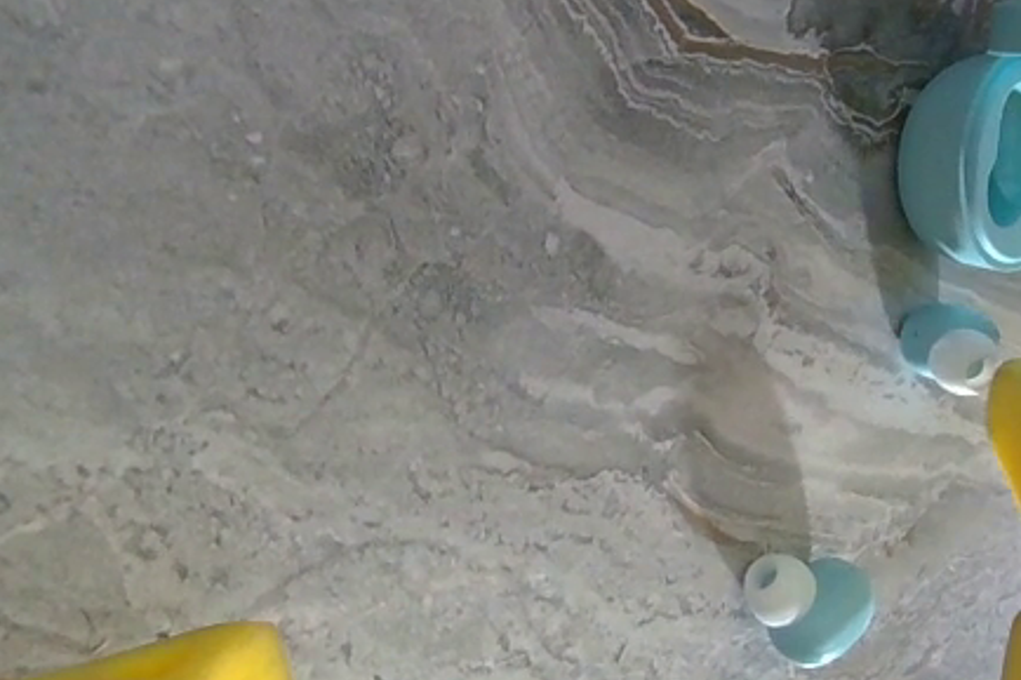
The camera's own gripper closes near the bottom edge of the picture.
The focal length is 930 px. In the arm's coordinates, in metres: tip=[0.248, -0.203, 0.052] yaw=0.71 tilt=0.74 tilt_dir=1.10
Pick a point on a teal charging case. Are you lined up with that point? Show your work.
Teal charging case: at (1017, 144)
Where the gripper would land if lowered vertically: (446, 542)
Gap right in the picture ≈ 0.108 m
Gap up in the picture ≈ 0.052 m
Picture right, in the arm's axes = (cos(yaw), sin(yaw)) = (cos(0.71), sin(0.71)) = (0.758, 0.652)
Picture up, in the arm's axes = (-sin(yaw), cos(yaw)) = (-0.652, 0.758)
Move = gap right * picture right + gap up * picture up = 0.108 * (0.758, 0.652) + 0.052 * (-0.652, 0.758) = (0.048, 0.110) m
Target = tip + move = (0.248, -0.203) + (0.048, 0.110) = (0.296, -0.093) m
Length of the move = sqrt(0.048^2 + 0.110^2) = 0.120 m
Lined up (within 0.02 m)? 0.120 >= 0.02, so no
